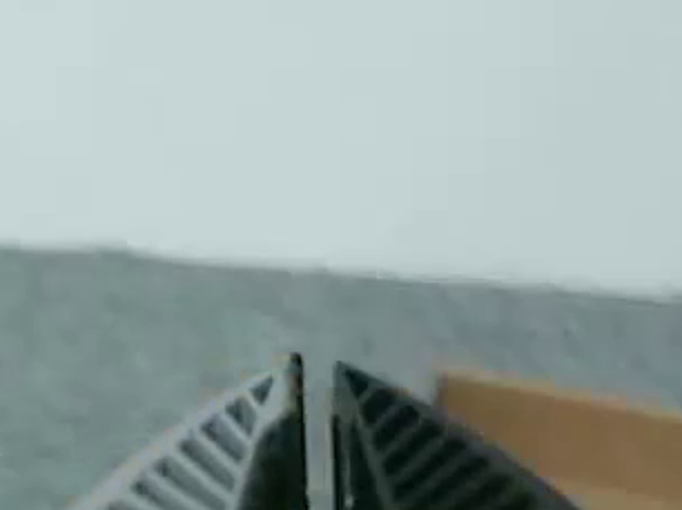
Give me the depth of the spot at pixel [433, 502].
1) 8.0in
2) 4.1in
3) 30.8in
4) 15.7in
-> 2) 4.1in
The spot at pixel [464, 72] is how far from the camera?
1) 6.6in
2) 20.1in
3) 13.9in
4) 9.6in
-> 2) 20.1in
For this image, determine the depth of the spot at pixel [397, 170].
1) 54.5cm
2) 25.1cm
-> 1) 54.5cm
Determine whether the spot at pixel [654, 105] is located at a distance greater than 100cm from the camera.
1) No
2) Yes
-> 1) No
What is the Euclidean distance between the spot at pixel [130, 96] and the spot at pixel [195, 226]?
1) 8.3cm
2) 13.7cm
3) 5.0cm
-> 1) 8.3cm
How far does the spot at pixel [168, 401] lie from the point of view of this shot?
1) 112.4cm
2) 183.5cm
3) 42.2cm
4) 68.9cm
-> 3) 42.2cm
